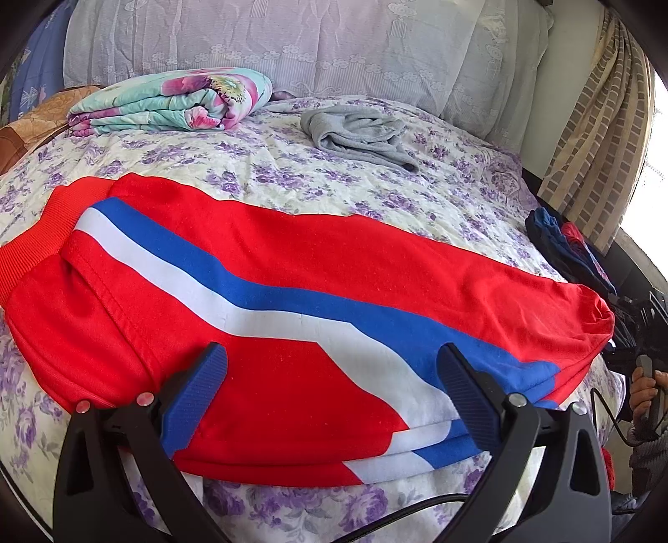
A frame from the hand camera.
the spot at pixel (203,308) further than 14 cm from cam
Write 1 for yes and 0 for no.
0
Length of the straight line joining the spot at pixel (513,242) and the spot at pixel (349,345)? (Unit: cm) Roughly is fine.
approx. 46 cm
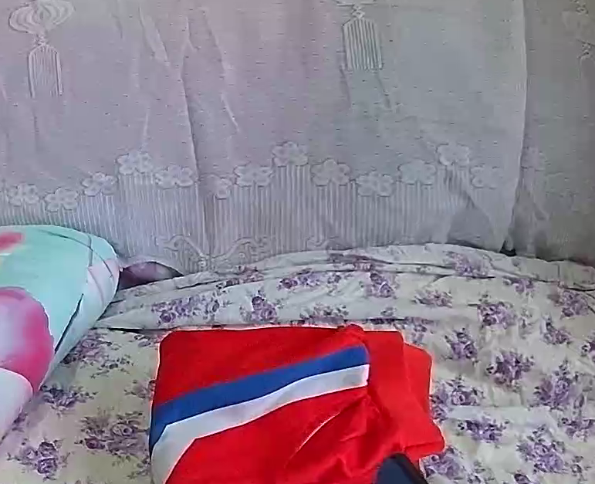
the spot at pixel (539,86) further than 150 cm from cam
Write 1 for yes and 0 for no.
0
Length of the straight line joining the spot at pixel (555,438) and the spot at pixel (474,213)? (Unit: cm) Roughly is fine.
approx. 32 cm
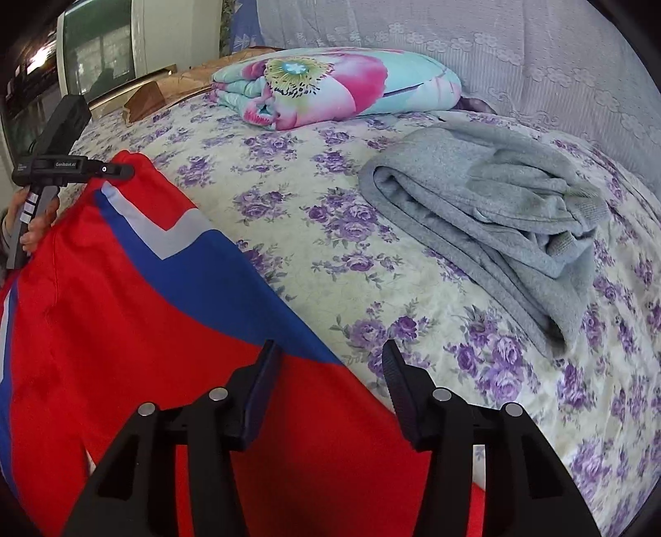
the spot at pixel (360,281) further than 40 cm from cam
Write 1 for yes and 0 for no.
0
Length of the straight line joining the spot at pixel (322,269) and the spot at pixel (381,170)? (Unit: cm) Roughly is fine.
approx. 11 cm
